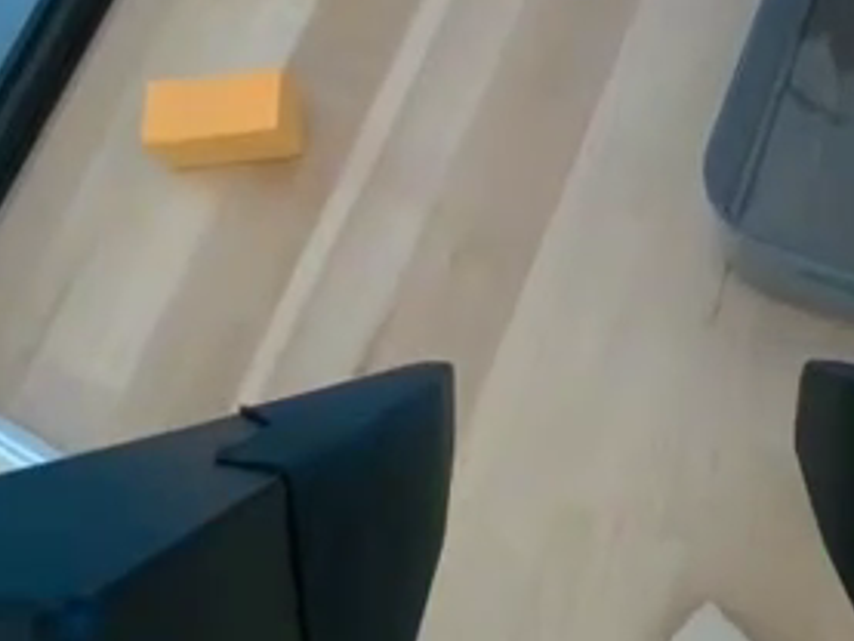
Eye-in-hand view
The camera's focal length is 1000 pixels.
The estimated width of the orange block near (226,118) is 3.5 cm.
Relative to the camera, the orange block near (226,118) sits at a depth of 41.8 cm.
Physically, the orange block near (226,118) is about 6.8 cm in length.
